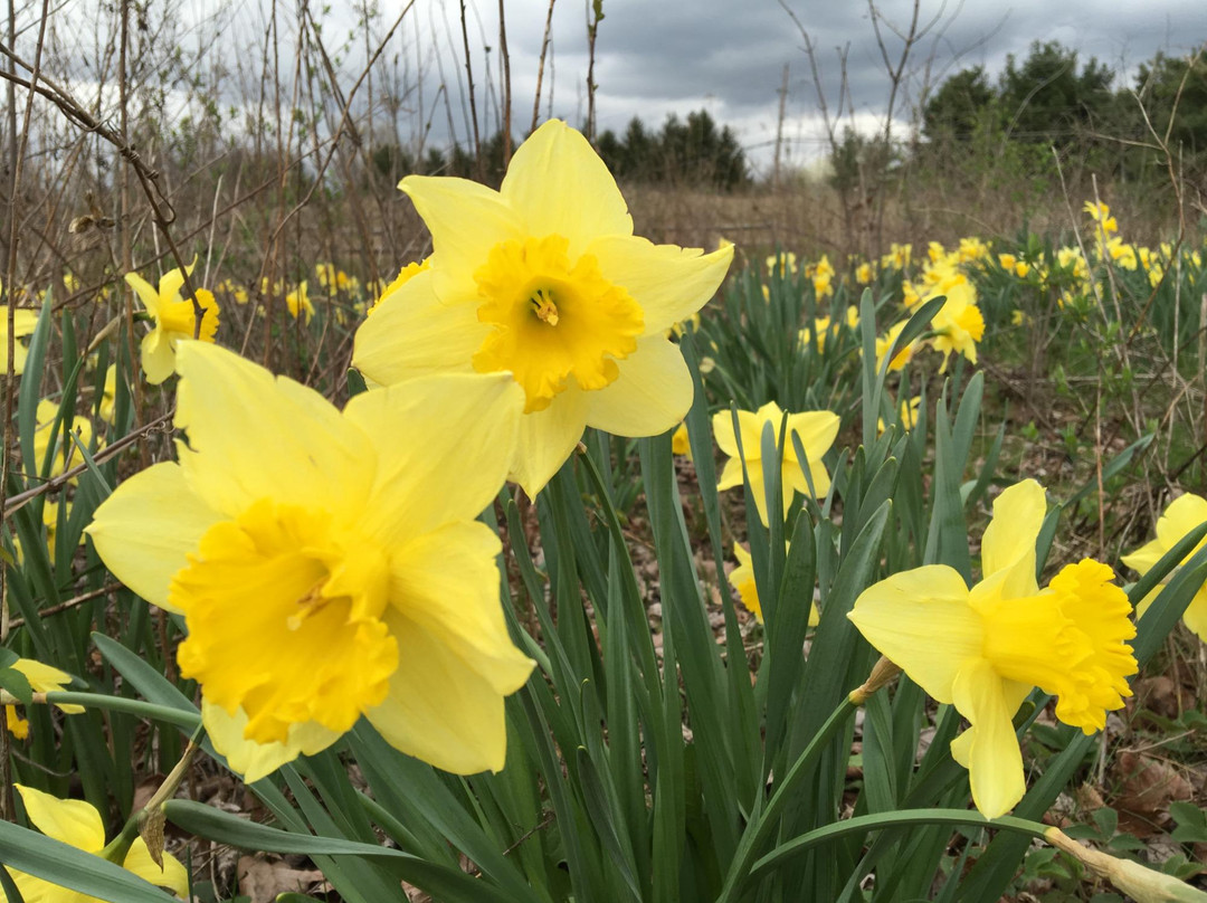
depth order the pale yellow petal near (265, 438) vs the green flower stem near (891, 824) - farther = the green flower stem
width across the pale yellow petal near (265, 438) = 0.03 metres
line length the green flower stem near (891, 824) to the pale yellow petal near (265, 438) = 0.16 metres
